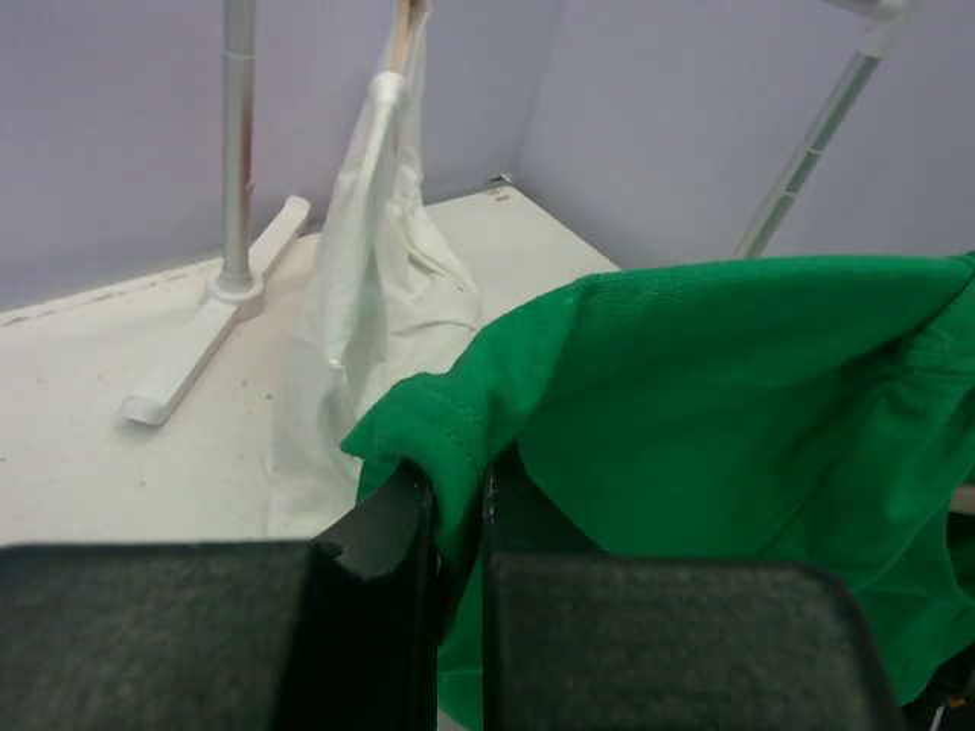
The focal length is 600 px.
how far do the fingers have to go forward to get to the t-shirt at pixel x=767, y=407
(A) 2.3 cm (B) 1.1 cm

A

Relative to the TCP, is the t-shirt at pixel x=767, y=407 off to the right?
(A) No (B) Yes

B

